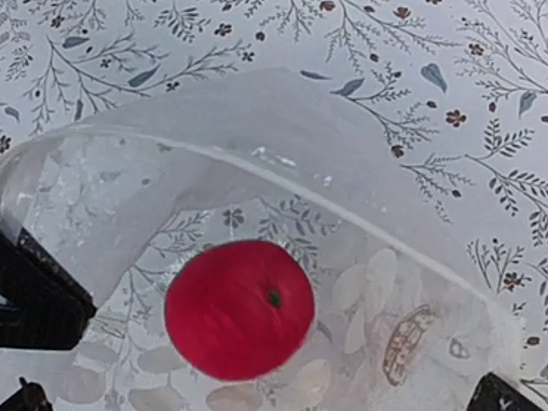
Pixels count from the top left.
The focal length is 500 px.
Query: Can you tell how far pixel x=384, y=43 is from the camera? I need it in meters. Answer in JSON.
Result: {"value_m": 0.439}
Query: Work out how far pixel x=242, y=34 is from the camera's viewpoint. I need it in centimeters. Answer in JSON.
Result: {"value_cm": 46.4}
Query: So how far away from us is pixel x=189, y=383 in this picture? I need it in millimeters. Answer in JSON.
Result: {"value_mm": 343}
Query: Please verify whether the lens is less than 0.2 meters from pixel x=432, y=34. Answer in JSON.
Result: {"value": false}
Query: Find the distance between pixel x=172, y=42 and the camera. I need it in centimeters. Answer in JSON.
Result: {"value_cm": 47.2}
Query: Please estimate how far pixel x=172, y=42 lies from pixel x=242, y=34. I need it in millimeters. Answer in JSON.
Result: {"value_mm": 72}
